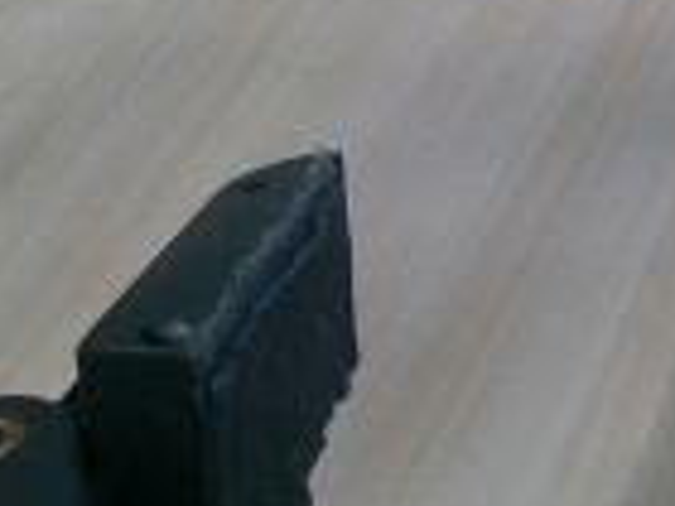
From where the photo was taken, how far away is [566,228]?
18.9 centimetres

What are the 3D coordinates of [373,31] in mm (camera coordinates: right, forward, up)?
(8, 225, 47)

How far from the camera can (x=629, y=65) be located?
8.22 inches

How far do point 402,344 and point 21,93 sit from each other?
0.099 meters

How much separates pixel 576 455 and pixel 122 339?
10.7cm

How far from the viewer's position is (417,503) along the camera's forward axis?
166 mm

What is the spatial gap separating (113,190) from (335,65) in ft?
0.162

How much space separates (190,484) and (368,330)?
11.0cm

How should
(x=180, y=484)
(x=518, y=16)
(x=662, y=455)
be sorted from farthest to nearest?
1. (x=518, y=16)
2. (x=662, y=455)
3. (x=180, y=484)

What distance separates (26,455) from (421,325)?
11.5 centimetres

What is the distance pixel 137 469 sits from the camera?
7.6 cm

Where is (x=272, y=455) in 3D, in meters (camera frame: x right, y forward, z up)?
(-0.004, 0.084, -0.015)

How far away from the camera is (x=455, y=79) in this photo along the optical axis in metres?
0.213

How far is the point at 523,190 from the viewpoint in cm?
19.5

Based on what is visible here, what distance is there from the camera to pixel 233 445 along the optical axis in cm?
7.7

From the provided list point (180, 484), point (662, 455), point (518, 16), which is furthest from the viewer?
point (518, 16)

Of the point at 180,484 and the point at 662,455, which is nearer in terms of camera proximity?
the point at 180,484

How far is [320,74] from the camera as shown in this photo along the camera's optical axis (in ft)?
0.720

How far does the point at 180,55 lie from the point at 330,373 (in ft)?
0.469

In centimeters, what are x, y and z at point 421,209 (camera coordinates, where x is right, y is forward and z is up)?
(1.6, 19.7, 0.8)

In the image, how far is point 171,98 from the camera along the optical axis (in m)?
0.221
